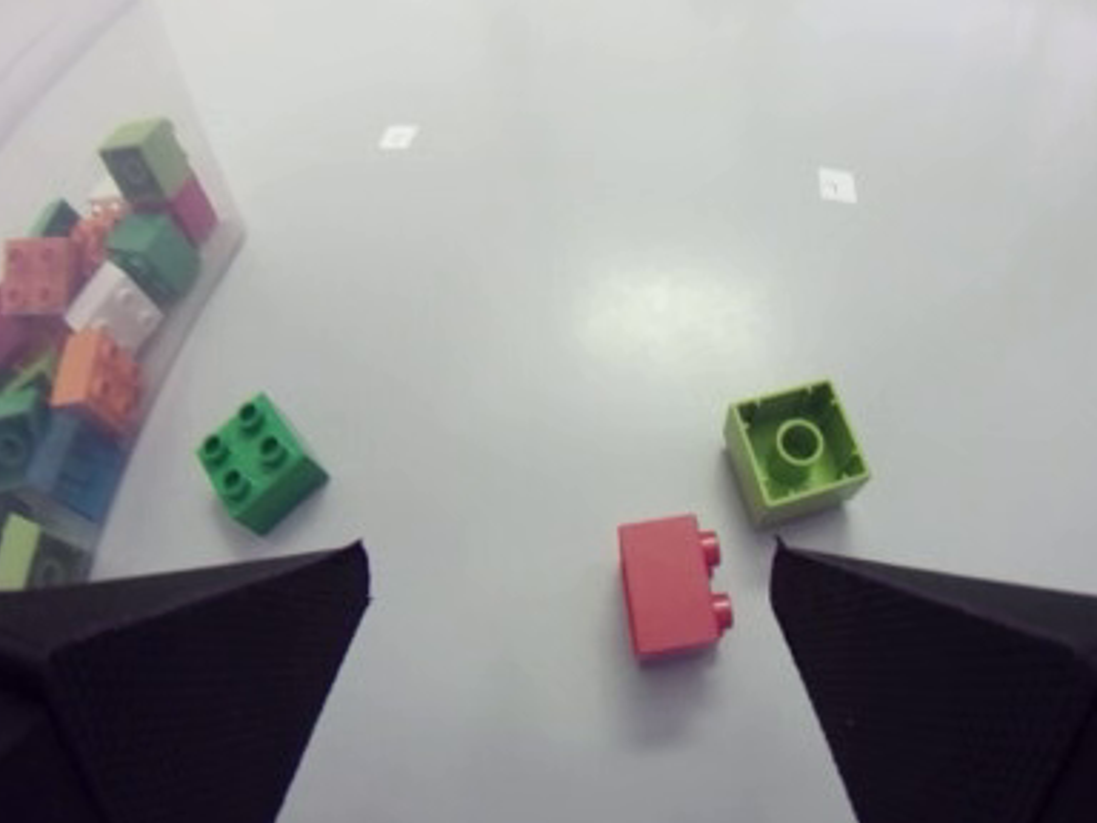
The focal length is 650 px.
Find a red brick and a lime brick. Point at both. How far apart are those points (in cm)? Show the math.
Red brick: at (675, 584), depth ≈ 14.3 cm
Lime brick: at (792, 444), depth ≈ 17.7 cm
Offset across the image ≈ 4.9 cm
Depth offset = 17.7 - 14.3 = 3.4 cm
Straight-line distance = √(offset across the image² + depth offset²) = √(4.9² + 3.4²) = 6.0 cm
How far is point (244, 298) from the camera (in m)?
0.240
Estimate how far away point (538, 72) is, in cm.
29.2
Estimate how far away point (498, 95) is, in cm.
28.5
